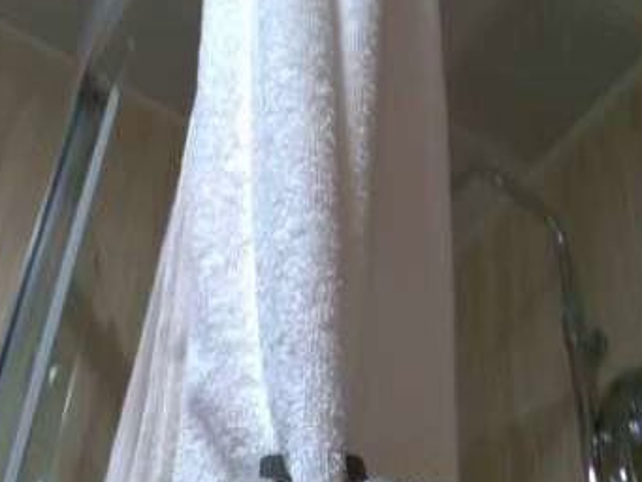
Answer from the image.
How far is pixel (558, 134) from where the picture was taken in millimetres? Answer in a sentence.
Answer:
From the lens, pixel (558, 134) is about 1250 mm away.
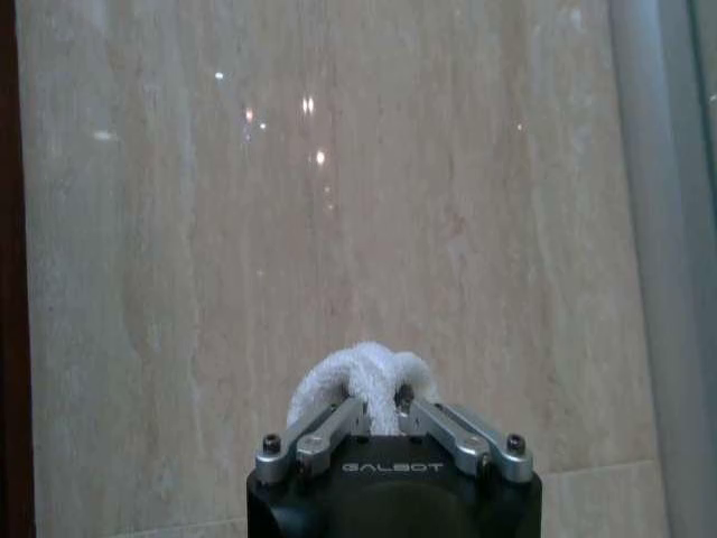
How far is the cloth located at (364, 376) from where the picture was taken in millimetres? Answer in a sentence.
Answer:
From the lens, the cloth located at (364, 376) is about 167 mm away.
